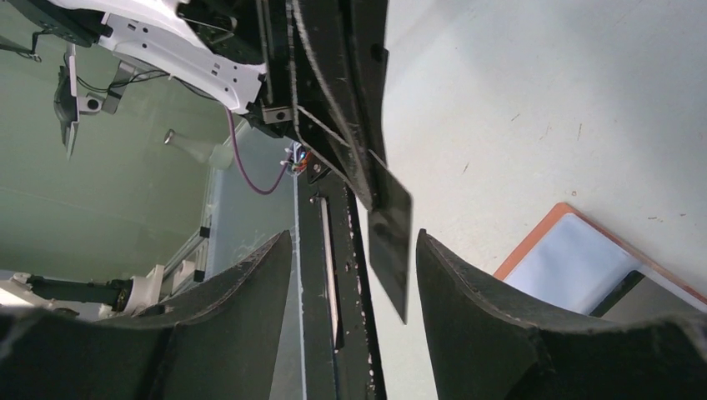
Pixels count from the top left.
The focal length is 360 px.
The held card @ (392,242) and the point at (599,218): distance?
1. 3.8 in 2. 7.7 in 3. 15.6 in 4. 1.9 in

2. 7.7 in

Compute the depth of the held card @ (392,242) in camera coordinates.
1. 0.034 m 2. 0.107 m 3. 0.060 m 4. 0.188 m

4. 0.188 m

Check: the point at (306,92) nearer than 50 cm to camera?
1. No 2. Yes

2. Yes

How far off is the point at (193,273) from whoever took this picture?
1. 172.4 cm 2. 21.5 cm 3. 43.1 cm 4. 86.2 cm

4. 86.2 cm

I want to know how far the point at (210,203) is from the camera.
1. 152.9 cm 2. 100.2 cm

2. 100.2 cm

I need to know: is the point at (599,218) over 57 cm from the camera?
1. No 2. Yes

1. No

